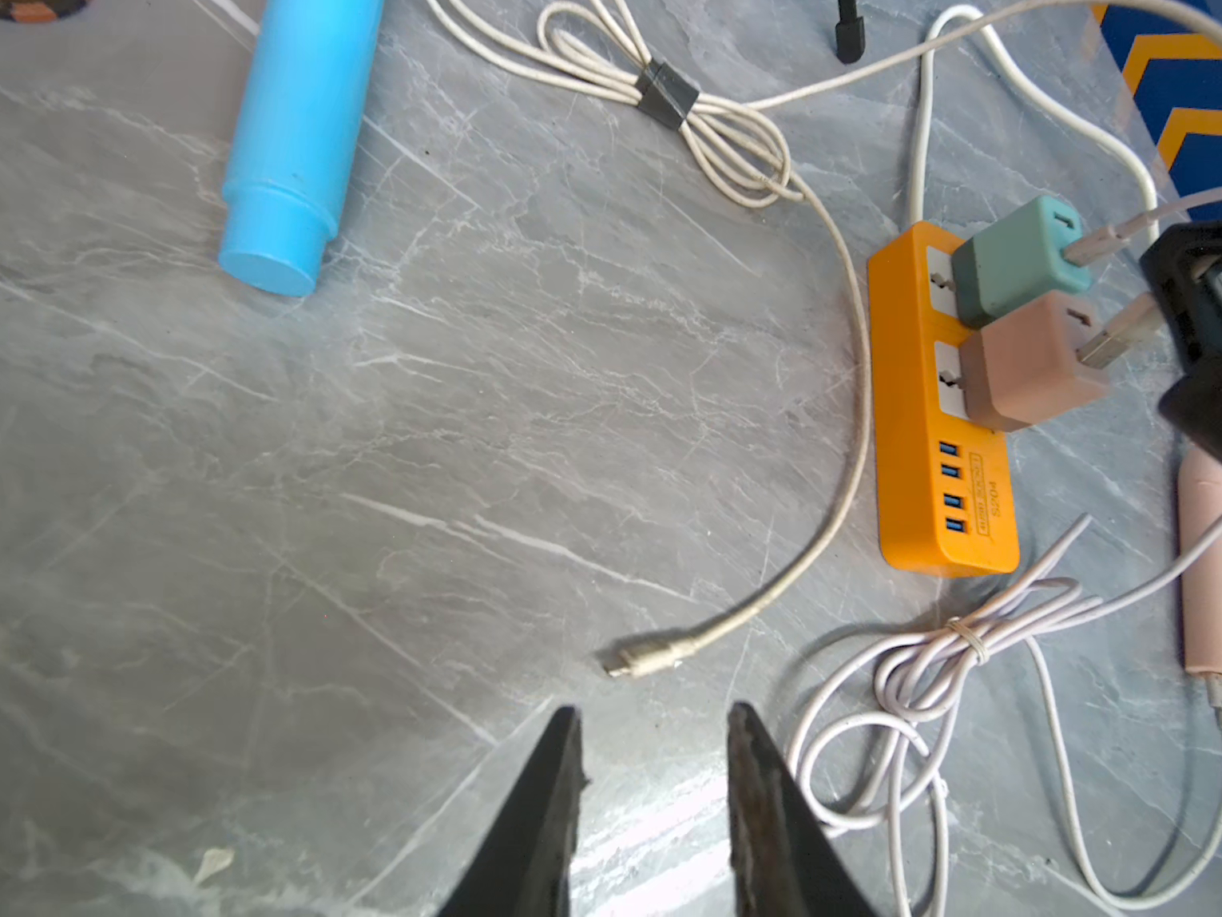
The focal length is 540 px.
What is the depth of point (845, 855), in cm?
20.1
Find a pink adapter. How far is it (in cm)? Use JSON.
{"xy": [1037, 364], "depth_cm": 21.8}
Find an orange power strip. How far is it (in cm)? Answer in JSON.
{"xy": [927, 499], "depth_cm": 22.6}
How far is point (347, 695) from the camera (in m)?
0.16
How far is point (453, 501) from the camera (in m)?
0.18
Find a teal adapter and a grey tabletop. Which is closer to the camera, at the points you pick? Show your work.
Teal adapter: at (1020, 261), depth ≈ 23.4 cm
Grey tabletop: at (239, 499), depth ≈ 15.9 cm
Comparison: 15.9 < 23.4
Closer: grey tabletop
